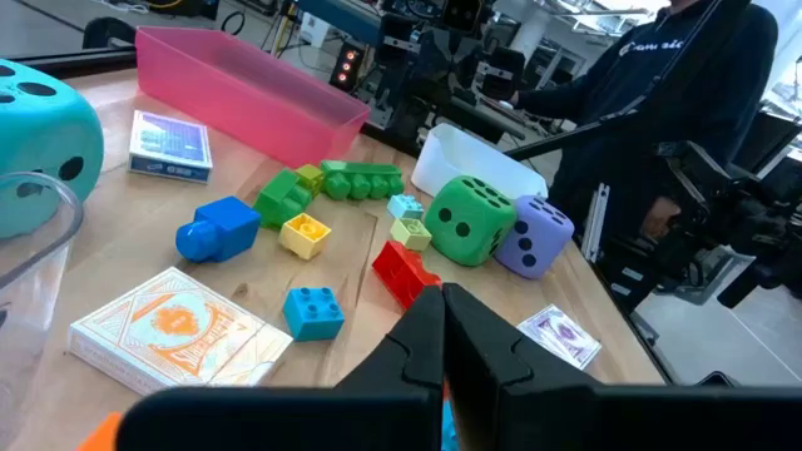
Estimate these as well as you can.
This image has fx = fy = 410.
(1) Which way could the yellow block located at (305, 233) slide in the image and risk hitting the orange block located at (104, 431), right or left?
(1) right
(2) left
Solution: 2
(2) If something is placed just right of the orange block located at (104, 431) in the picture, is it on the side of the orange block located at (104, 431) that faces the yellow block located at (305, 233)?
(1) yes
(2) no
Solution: 1
